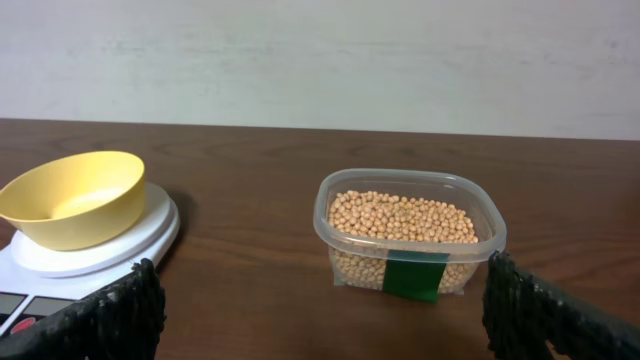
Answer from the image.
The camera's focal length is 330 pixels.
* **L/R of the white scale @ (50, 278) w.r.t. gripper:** Left.
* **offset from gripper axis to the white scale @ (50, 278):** 9.3 inches left and 5.0 inches down.
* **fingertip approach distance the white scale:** 5.8 inches.
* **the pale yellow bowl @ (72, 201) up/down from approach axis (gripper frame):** 3.6 inches down.
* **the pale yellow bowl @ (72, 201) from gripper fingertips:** 13.8 inches.
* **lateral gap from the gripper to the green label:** 3.1 inches right.
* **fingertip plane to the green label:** 5.5 inches.
